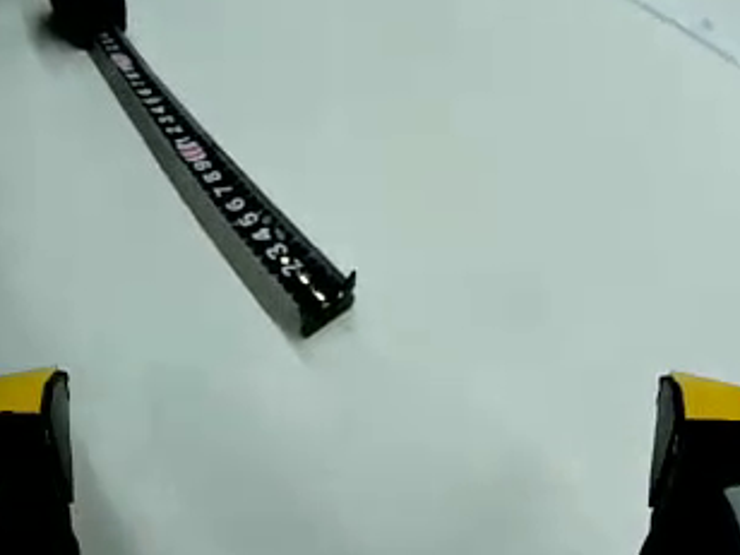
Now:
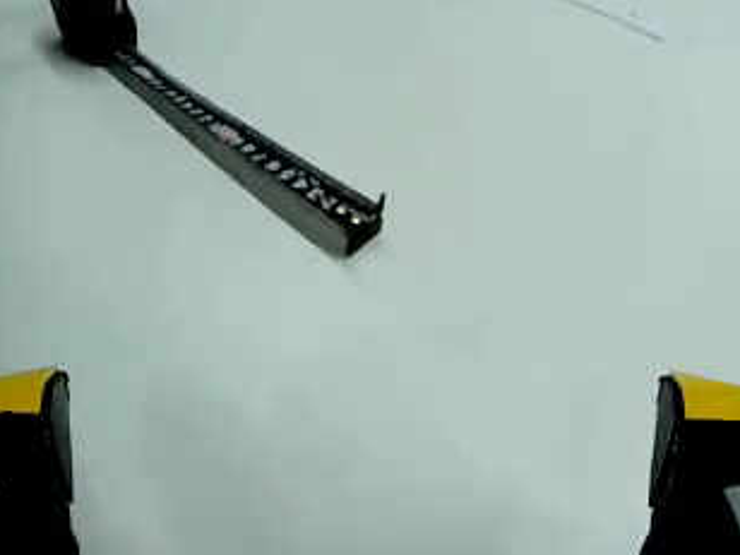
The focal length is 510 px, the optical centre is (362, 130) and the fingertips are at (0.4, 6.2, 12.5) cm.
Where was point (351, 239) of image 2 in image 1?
[312, 317]
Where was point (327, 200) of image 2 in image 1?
[290, 262]
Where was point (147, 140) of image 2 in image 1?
[114, 143]
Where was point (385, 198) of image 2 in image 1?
[358, 267]
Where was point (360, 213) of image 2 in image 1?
[327, 287]
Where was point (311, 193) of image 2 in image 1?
[272, 249]
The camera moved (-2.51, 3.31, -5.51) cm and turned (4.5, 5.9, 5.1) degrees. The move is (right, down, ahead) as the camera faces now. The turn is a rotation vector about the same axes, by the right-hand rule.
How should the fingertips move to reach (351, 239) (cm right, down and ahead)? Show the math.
Same point in image 1: (312, 317)
Lens distortion: small
Without the rotation = (312, 317) rotated by (-4.5, -5.9, -5.1) degrees = (275, 373)
Shift in y = 373 - 239 = 134 px
Pixels from centre = 373 - 130 = 243 px
Depth = (focal length × move down - pixels from centre × move ahead) / shift = (510 × 3.31 - 243 × (-5.51)) / 134 = (1688.1 - (-1338.93)) / 134 = 3027.03 / 134 = 22.6 cm
Right of the camera = (x - centre x) × depth / focal length = (351 - 362) × 22.6 / 510 = -0.5 cm
Down from the camera = (y - centre y) × depth / focal length = (239 - 130) × 22.6 / 510 = 4.8 cm
From the fingertips = (right, down, depth) - fingertips = (-0.5, 4.8, 22.6) - (0.4, 6.2, 12.5) = (-0.9, -1.4, 10.1) cm
Between the fingers? no
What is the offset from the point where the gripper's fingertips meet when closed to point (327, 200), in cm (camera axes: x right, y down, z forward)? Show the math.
Same point in image 1: (290, 262)
Lens distortion: small
Without the rotation = (290, 262) rotated by (-4.5, -5.9, -5.1) degrees = (248, 317)
Shift in y = 317 - 200 = 117 px
Pixels from centre = 317 - 130 = 187 px
Depth = (focal length × move down - pixels from centre × move ahead) / shift = (510 × 3.31 - 187 × (-5.51)) / 117 = (1688.1 - (-1030.37)) / 117 = 2718.47 / 117 = 23.2 cm
Right of the camera = (x - centre x) × depth / focal length = (327 - 362) × 23.2 / 510 = -1.6 cm
Down from the camera = (y - centre y) × depth / focal length = (200 - 130) × 23.2 / 510 = 3.2 cm
From the fingertips = (right, down, depth) - fingertips = (-1.6, 3.2, 23.2) - (0.4, 6.2, 12.5) = (-2.0, -3.0, 10.7) cm
Between the fingers? no
